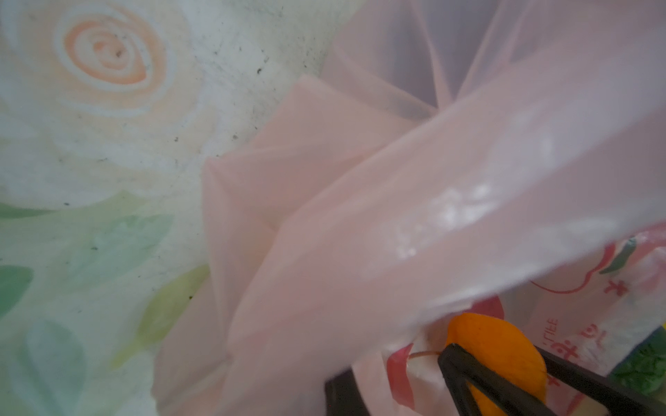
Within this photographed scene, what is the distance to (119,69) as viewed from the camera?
98 mm

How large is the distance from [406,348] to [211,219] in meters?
0.13

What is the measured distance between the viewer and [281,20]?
129mm

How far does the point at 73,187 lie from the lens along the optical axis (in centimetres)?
9.1

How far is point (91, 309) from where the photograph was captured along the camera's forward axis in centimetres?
9.3

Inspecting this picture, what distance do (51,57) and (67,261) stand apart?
0.242 ft

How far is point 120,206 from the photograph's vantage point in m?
0.10

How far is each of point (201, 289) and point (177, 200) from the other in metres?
0.04

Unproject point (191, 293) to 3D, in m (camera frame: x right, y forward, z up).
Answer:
(-0.061, 0.108, -0.040)

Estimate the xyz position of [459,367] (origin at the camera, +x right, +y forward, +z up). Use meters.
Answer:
(0.067, 0.116, -0.078)

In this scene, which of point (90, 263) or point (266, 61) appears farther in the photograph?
point (266, 61)

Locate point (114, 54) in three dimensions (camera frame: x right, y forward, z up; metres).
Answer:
(-0.088, 0.097, 0.057)

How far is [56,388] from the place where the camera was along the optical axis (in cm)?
8.8

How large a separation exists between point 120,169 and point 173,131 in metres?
0.03

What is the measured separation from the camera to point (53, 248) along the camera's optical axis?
89 mm

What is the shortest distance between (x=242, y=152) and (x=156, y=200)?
42mm

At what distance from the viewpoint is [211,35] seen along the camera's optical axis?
0.372 ft

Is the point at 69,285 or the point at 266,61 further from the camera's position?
the point at 266,61

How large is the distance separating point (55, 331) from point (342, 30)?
0.631 feet

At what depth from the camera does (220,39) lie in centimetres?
11.5
